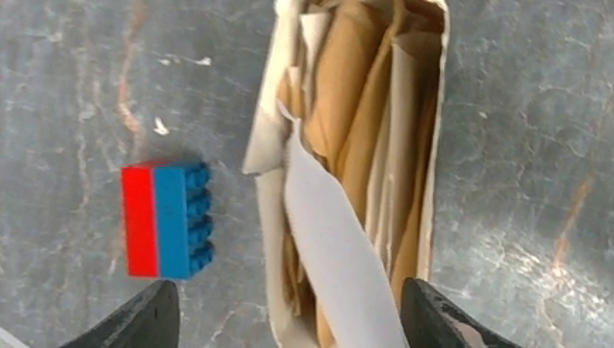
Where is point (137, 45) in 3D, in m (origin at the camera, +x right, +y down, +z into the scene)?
(-0.099, -0.074, 0.361)

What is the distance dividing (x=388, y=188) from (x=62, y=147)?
0.788ft

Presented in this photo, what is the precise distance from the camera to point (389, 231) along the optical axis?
223mm

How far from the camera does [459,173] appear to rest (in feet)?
1.100

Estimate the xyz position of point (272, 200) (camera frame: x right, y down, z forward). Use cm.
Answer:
(-1.3, 1.0, 22.7)

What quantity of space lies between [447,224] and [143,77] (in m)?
0.195

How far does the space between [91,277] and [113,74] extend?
0.429ft

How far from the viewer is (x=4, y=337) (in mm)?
411

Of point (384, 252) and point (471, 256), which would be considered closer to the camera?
point (384, 252)

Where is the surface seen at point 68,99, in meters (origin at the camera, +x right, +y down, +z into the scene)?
(-0.146, -0.045, 0.374)

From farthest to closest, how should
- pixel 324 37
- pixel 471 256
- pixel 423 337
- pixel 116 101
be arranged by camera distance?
pixel 116 101 > pixel 471 256 > pixel 324 37 > pixel 423 337

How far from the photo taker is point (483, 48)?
1.065 feet

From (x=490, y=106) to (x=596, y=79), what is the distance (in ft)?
0.174

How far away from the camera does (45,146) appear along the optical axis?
1.253ft

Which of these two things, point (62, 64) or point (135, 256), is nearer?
point (135, 256)

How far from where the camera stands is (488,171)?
0.332 meters

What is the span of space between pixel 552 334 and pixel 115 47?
300 millimetres

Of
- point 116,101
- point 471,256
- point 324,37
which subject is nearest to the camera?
point 324,37

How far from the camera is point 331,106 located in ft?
0.718

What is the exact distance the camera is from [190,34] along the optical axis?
35.4 centimetres

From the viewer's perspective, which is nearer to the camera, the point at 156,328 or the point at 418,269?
the point at 156,328

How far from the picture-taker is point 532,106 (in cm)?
32.3

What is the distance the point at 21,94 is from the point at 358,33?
0.253 metres
